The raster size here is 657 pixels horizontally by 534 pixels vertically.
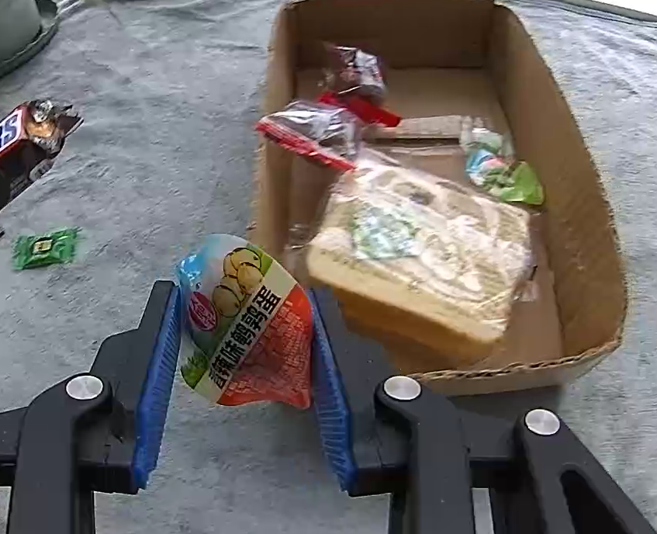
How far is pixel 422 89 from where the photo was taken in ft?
1.101

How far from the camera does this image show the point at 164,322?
9.9 centimetres

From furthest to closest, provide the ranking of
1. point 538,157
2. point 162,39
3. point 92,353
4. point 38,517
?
point 162,39 → point 538,157 → point 92,353 → point 38,517

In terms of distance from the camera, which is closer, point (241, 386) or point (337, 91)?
point (241, 386)

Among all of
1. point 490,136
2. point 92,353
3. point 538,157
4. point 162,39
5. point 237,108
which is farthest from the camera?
point 162,39

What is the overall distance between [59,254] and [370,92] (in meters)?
0.225

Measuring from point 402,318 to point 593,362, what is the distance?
0.094m

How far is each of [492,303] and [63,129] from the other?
0.197 m

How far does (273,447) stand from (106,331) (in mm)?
115

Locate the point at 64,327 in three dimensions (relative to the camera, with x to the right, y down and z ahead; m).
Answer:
(-0.151, 0.041, 0.250)

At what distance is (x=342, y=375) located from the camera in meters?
0.091

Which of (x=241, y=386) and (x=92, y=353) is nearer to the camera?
(x=241, y=386)

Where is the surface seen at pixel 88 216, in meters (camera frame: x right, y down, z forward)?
(-0.159, -0.030, 0.289)

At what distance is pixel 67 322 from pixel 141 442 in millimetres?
216

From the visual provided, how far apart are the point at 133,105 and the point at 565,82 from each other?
0.362m

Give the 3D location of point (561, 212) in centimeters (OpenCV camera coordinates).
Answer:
(13.6, -2.5, 25.3)

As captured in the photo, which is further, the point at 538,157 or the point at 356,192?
the point at 538,157

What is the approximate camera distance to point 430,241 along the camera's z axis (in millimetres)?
227

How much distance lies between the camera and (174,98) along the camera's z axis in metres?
0.343

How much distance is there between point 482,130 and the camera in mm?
303

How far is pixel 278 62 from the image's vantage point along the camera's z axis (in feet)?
0.925

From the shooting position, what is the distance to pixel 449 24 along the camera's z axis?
31.8cm

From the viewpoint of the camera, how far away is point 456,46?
33.2cm
